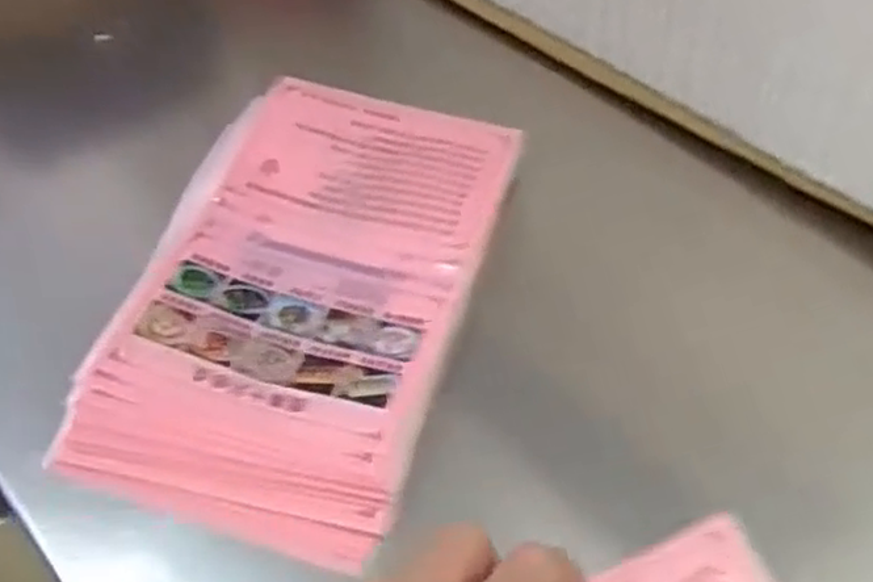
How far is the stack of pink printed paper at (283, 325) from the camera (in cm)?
36.7
